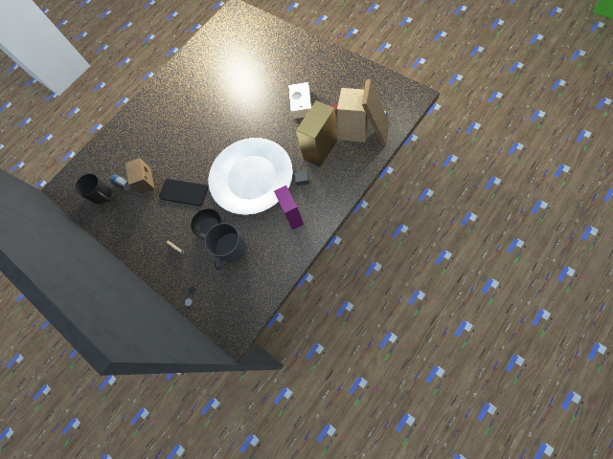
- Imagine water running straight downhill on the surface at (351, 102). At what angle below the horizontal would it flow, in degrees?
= 0
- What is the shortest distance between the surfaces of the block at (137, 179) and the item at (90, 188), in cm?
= 8.5
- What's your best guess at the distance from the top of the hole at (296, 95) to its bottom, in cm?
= 1.3
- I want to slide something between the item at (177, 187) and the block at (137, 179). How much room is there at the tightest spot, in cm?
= 2.8
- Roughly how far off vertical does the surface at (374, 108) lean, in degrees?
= 19
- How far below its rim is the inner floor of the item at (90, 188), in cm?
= 6.3
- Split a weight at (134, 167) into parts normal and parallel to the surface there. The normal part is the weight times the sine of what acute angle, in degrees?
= 90
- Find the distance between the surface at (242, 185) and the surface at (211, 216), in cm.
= 13.6
